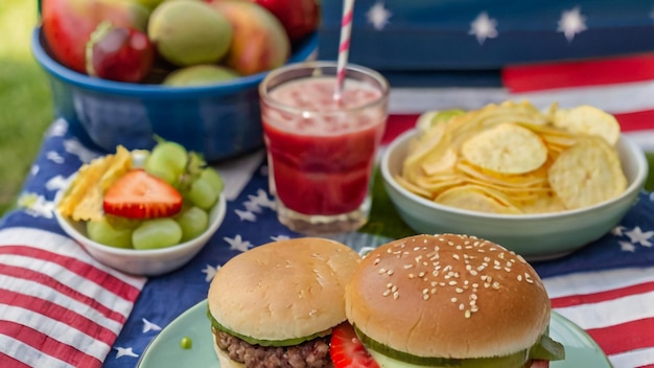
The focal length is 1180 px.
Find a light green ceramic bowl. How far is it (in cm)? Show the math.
Position in the image: (517, 226)
Edge pixels: (394, 203), (624, 213)
Size in pixels = √((624 − 394)² + (213 − 203)²) = 230 px
Physical size ≈ 14.8 cm
Depth = focal length × physical size / size in pixels = 1180 × 14.8 / 230 = 75.9 cm
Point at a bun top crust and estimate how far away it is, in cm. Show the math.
Position in the image: (448, 297)
Edge pixels: (346, 289), (549, 305)
Size in pixels = √((549 − 346)² + (305 − 289)²) = 204 px
Physical size ≈ 10.9 cm
Depth = focal length × physical size / size in pixels = 1180 × 10.9 / 204 = 63.0 cm
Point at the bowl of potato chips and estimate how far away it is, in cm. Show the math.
Position in the image: (516, 175)
Edge pixels: (382, 173), (646, 177)
Size in pixels = √((646 − 382)² + (177 − 173)²) = 264 px
Physical size ≈ 17.4 cm
Depth = focal length × physical size / size in pixels = 1180 × 17.4 / 264 = 77.8 cm
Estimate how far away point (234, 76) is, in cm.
88.1
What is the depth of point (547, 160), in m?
0.788
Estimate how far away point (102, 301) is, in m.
0.750
